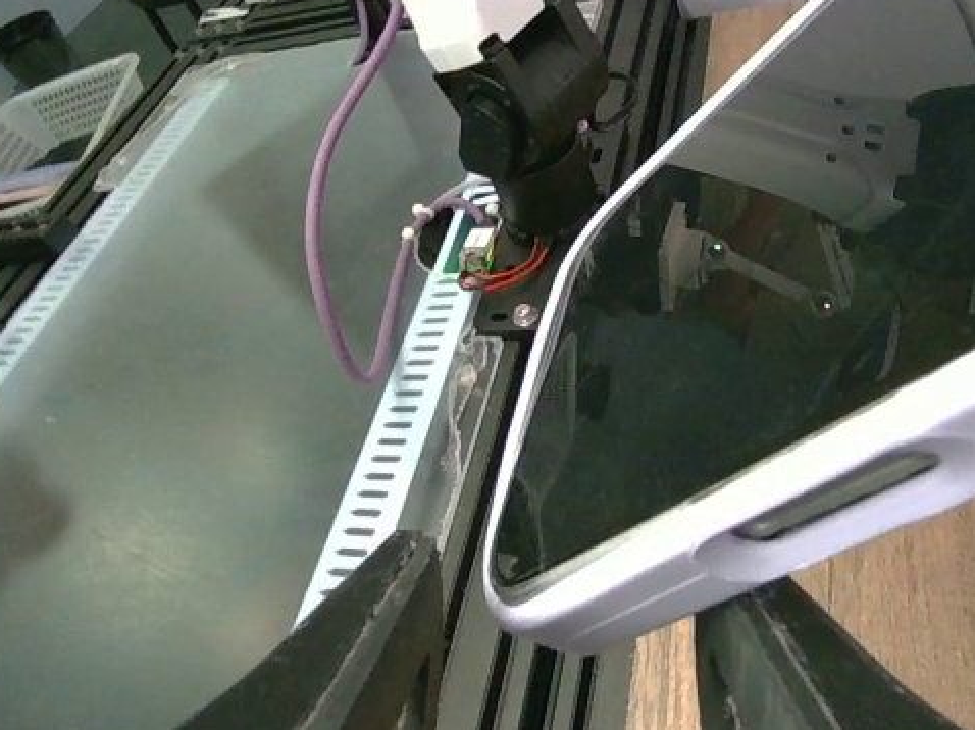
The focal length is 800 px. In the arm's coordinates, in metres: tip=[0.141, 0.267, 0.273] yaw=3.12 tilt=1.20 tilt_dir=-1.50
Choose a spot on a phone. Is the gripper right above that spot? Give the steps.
Phone: pixel (922, 237)
Spot straight below the gripper: (568, 580)
Offset right in the image ≈ 0.039 m
Offset up in the image ≈ 0.007 m
Image right, in the arm's axes = (cos(yaw), sin(yaw)) = (cos(3.12), sin(3.12)) = (-1.000, 0.022)
Image up, in the arm's axes = (-sin(yaw), cos(yaw)) = (-0.022, -1.000)
Move = offset right · image right + offset up · image up = 0.039 · (-1.000, 0.022) + 0.007 · (-0.022, -1.000) = (-0.039, -0.006) m
New position = tip + move = (0.141, 0.267) + (-0.039, -0.006) = (0.102, 0.261) m
Distance to move = √((-0.039)² + (-0.006)²) = 0.039 m
Lined up (within 0.02 m)? 0.039 ≥ 0.02, so no
